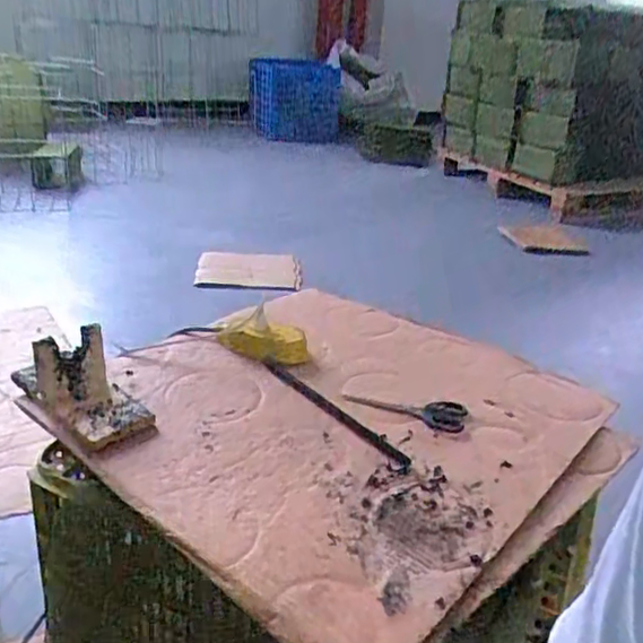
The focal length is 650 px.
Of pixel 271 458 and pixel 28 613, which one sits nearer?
pixel 271 458

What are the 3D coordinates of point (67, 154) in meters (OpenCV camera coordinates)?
(-0.960, -0.631, 2.438)

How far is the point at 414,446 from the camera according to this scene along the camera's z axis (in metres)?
0.738

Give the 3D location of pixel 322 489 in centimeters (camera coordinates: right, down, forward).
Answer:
(0.1, 17.4, 66.6)

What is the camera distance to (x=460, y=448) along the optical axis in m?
0.745

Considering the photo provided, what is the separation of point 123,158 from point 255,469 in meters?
2.044

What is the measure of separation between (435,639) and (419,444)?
247 mm

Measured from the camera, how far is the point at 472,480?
690mm

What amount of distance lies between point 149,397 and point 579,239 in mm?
2353

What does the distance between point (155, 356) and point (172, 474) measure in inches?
9.18

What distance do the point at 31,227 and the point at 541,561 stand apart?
7.949 ft

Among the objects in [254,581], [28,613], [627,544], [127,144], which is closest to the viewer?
[627,544]

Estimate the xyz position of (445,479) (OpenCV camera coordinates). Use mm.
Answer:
(133, 169, 691)

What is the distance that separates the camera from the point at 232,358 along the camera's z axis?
0.874 meters

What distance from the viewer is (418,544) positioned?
1.986 feet

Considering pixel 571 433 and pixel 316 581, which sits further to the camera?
pixel 571 433

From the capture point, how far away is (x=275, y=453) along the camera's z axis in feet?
2.365

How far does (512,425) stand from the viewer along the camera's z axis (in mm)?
794

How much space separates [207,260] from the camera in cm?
211.4

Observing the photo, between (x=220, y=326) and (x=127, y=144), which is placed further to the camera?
(x=127, y=144)

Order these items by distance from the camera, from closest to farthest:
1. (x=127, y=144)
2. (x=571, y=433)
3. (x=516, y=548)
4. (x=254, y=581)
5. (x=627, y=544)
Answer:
(x=627, y=544) < (x=254, y=581) < (x=516, y=548) < (x=571, y=433) < (x=127, y=144)

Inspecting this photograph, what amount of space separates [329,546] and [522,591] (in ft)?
0.602

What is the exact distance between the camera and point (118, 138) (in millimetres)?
2526
